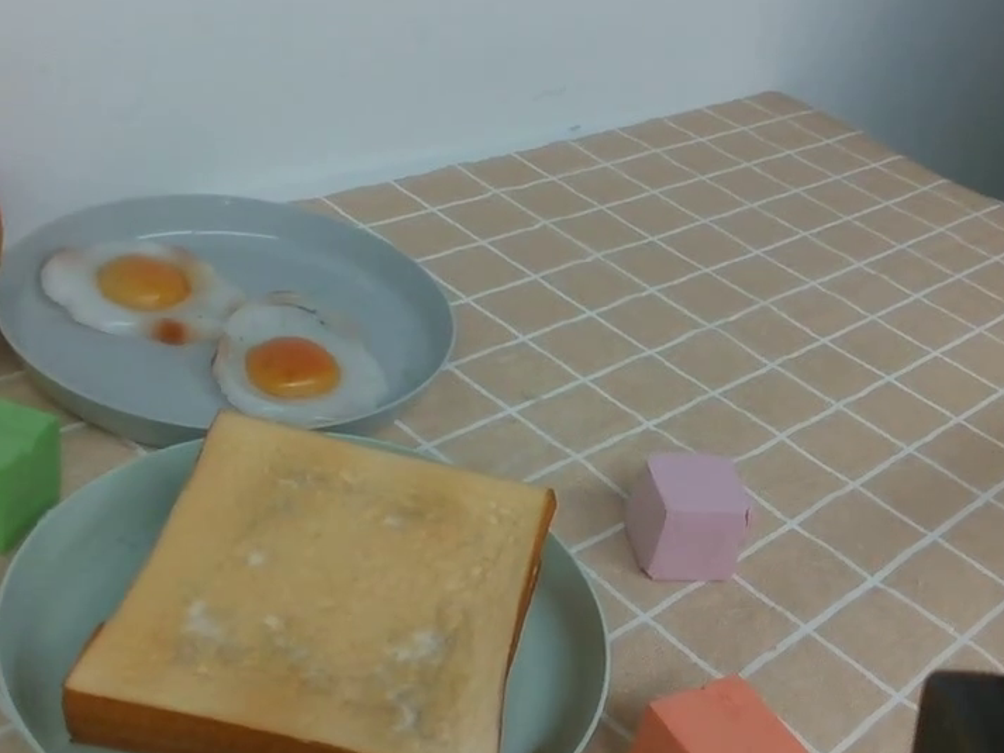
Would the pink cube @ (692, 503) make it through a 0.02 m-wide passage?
no
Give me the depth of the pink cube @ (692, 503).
around 0.459 m
